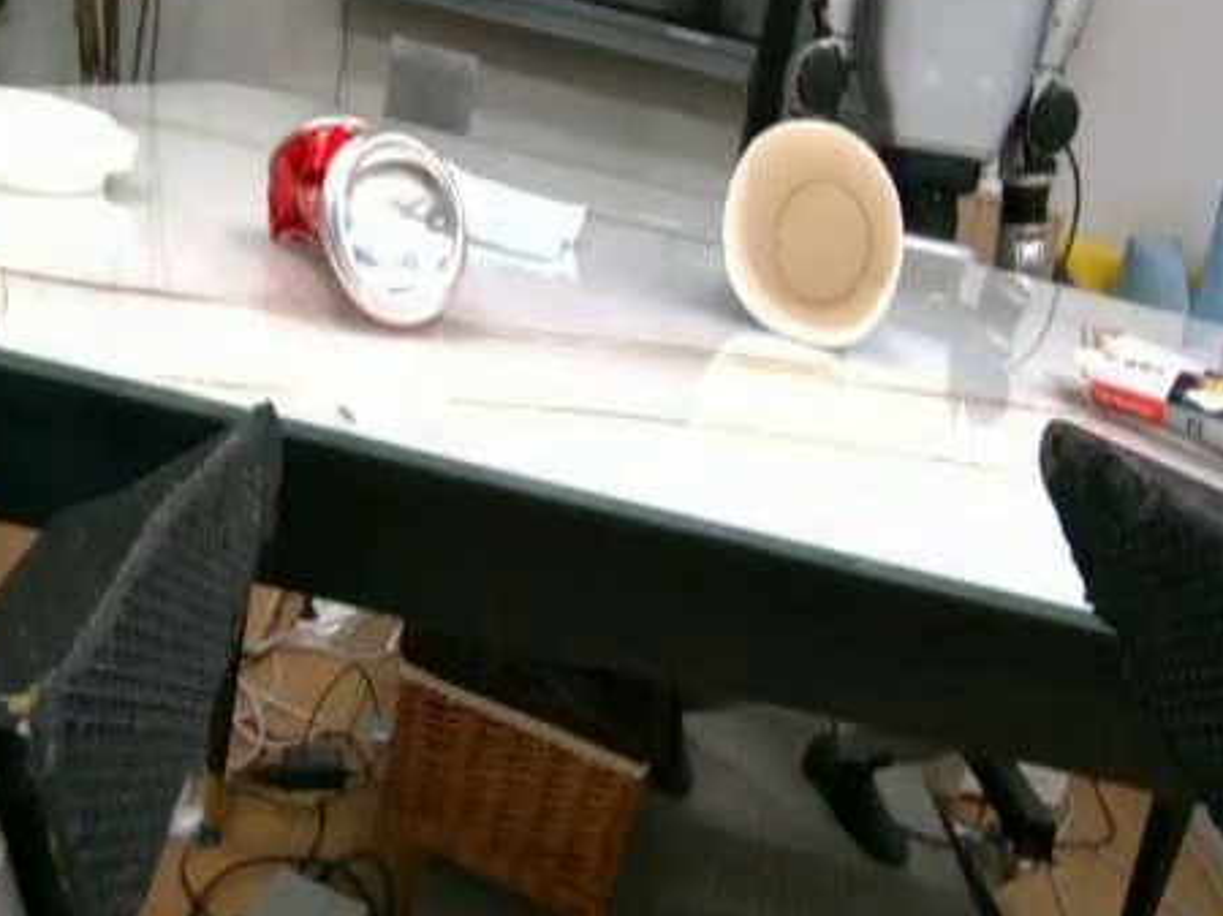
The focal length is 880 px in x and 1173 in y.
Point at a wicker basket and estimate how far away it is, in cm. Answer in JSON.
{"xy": [498, 792], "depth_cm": 103.8}
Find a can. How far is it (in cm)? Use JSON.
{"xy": [360, 194], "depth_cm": 31.9}
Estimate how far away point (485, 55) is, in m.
2.51
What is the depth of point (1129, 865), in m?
1.61
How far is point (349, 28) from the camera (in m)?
2.51
